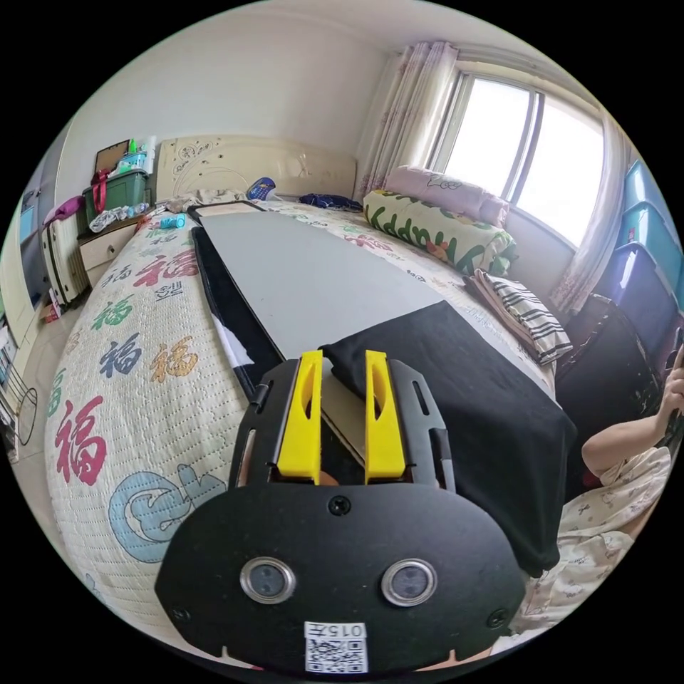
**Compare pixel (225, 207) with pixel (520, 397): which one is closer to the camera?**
Pixel (520, 397).

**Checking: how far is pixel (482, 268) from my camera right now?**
Around 107.9 cm.

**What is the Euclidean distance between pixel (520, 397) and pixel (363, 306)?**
Around 43.5 cm.

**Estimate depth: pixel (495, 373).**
Around 37.4 cm.

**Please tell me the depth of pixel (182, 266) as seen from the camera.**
Around 48.4 cm.

